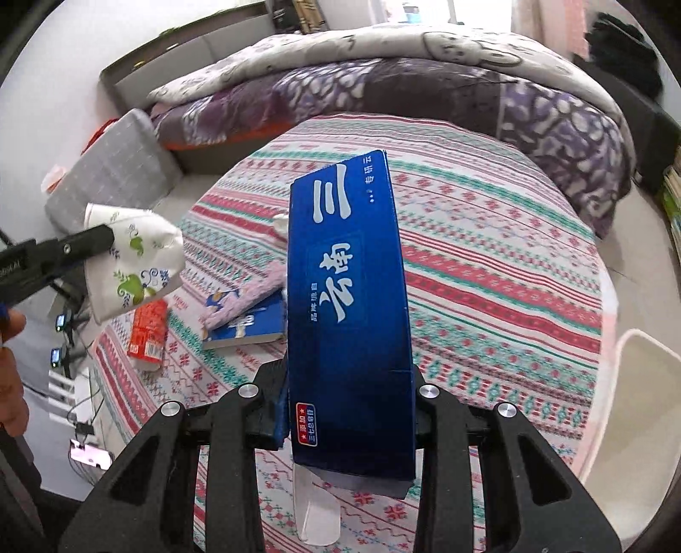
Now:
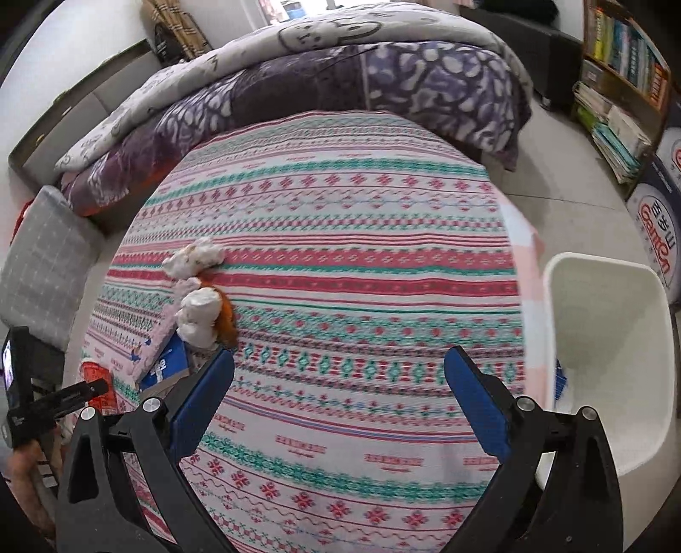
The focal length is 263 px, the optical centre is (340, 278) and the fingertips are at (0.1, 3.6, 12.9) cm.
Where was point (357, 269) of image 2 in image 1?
[482, 289]
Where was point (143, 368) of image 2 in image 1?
[223, 318]
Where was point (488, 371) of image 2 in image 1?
[562, 412]
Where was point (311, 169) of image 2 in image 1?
[449, 179]
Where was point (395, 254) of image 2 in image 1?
[515, 286]
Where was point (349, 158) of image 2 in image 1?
[485, 181]
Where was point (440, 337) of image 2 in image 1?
[537, 371]
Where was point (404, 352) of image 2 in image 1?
[506, 376]
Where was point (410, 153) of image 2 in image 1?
[535, 195]
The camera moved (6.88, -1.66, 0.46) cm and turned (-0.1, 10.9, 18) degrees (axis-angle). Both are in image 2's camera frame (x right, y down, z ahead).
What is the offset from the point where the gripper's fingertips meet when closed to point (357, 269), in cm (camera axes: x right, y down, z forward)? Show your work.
In image 1: (482, 289)
Lens distortion: too large to triangulate
Depth by eye ≈ 22.9 cm
Right of the camera = (x - centre x) × depth / focal length = (357 - 340) × 22.9 / 263 = 1.5 cm
Down from the camera = (y - centre y) × depth / focal length = (269 - 278) × 22.9 / 263 = -0.8 cm
From the fingertips = (right, down, depth) - fingertips = (1.5, -0.8, 22.9) - (0.1, 3.6, 12.9) = (1.4, -4.4, 10.0) cm
Between the fingers? no
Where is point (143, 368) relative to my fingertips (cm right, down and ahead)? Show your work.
In image 1: (223, 318)
Lens distortion: too large to triangulate
Depth by eye ≈ 20.1 cm
Right of the camera ≈ -20.2 cm
Down from the camera ≈ 9.2 cm
From the fingertips = (right, down, depth) - fingertips = (-20.2, 9.2, 20.1) - (0.1, 3.6, 12.9) = (-20.3, 5.6, 7.2) cm
Between the fingers? no
